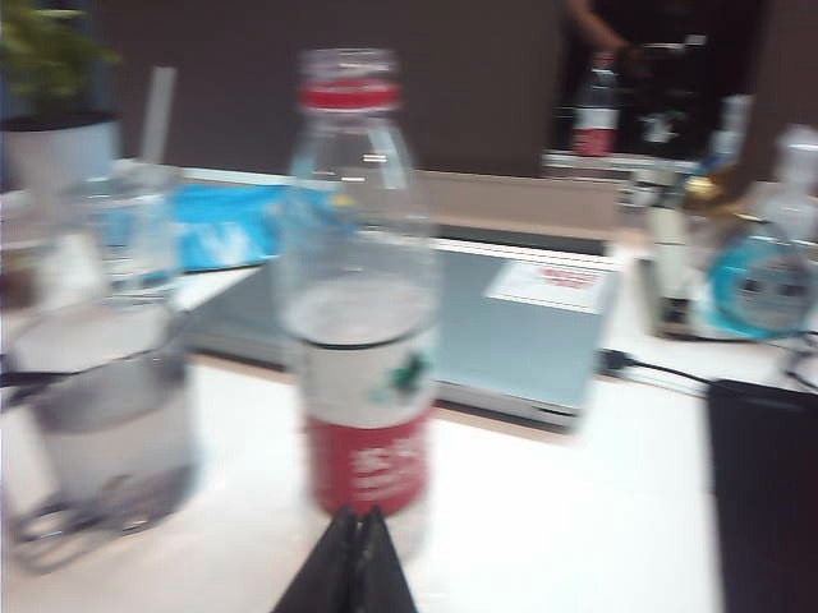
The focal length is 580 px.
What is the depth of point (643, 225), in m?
0.699
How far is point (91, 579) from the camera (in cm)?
27.6
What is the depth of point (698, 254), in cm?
51.6
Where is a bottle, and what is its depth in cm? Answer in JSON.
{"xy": [359, 271], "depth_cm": 20.9}
